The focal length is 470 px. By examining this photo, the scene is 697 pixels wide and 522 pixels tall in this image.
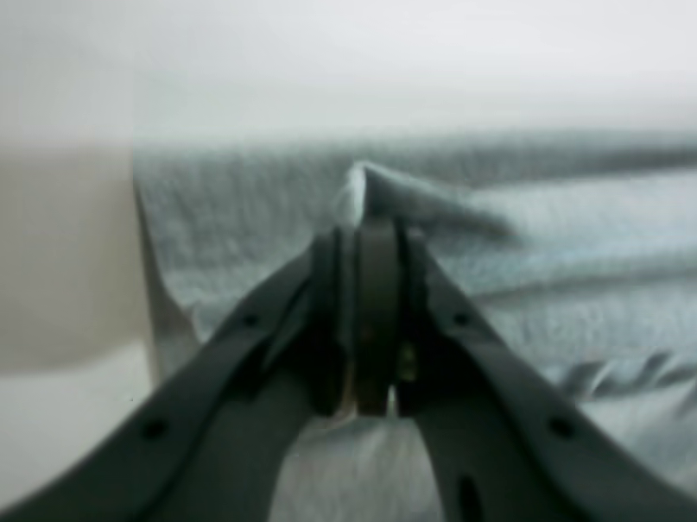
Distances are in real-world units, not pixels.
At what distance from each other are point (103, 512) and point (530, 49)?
246mm

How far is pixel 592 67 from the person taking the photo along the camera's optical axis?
9.24 inches

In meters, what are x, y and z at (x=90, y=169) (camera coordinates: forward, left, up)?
(0.179, 0.096, 0.034)

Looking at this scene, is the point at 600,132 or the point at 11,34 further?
the point at 600,132

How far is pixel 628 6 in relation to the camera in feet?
0.781

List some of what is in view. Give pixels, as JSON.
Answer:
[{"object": "cloth peak", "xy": [363, 187]}]

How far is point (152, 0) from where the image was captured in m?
0.181

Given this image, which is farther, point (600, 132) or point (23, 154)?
point (600, 132)

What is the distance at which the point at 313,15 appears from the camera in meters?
0.198

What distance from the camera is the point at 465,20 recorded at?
0.217 metres

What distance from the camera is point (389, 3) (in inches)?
8.12

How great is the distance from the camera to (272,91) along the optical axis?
0.638ft

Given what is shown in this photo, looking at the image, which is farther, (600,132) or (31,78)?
(600,132)

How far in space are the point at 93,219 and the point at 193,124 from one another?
0.170ft

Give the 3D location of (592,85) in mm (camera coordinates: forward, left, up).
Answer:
(235, -124, 89)

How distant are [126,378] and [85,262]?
0.047 meters

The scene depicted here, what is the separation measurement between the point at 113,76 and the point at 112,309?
0.088 meters

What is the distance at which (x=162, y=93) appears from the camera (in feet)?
0.603
